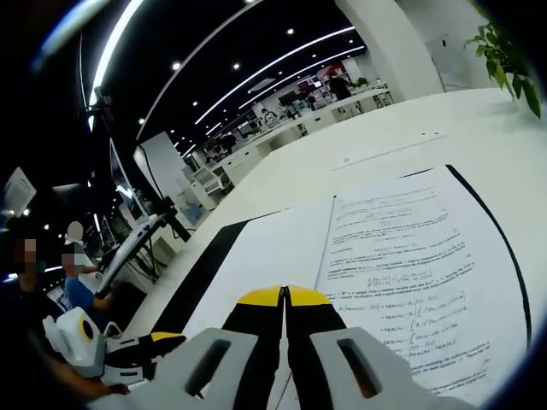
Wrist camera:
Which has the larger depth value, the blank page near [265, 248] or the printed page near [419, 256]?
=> blank page
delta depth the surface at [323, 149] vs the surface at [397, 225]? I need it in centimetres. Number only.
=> 38.7
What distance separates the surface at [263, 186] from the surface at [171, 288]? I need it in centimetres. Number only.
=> 37.3
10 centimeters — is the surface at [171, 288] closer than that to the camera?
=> no
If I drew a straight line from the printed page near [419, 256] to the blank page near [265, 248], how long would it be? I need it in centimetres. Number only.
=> 19.8
